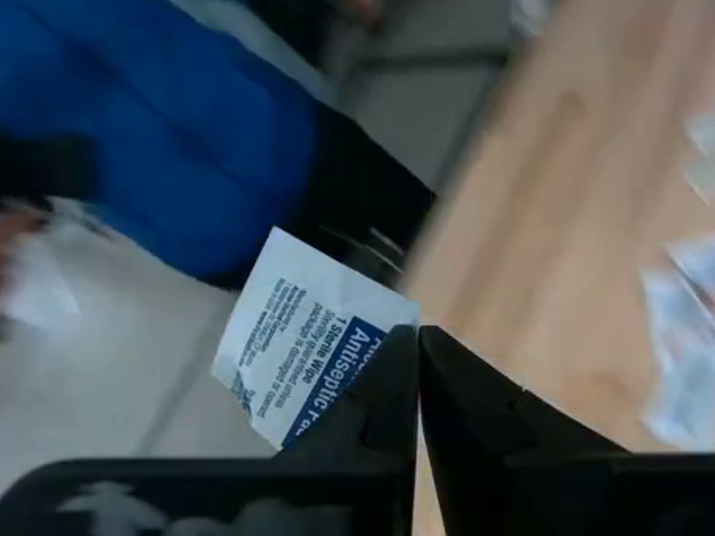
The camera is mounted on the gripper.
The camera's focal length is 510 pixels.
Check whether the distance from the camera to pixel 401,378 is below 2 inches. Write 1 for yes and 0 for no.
0
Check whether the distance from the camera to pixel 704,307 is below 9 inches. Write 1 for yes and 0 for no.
0
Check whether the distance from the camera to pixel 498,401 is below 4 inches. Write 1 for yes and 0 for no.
1
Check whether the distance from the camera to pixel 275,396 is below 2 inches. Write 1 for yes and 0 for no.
0
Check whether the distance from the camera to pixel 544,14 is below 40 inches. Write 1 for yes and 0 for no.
1
